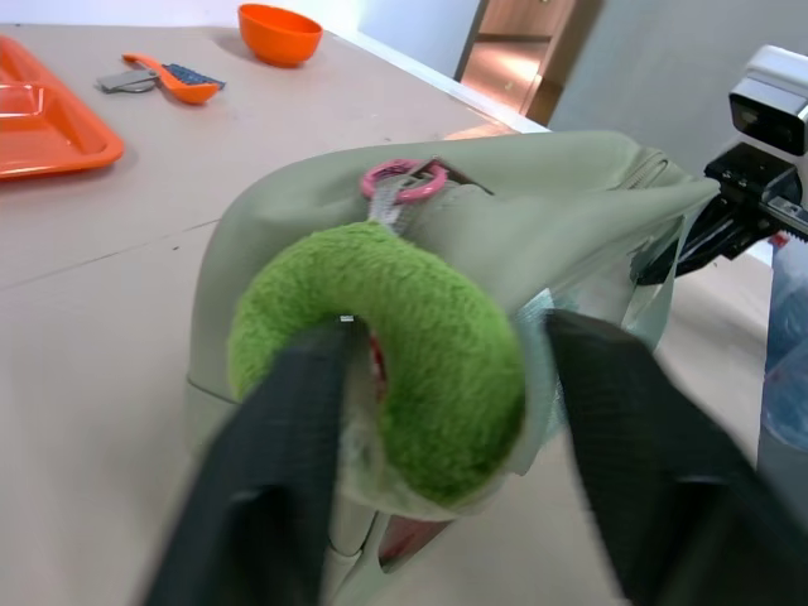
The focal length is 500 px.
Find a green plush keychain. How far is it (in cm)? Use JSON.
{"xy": [404, 340], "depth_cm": 8.8}
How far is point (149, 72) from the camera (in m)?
0.477
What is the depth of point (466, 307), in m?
0.088
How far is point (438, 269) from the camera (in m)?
0.092
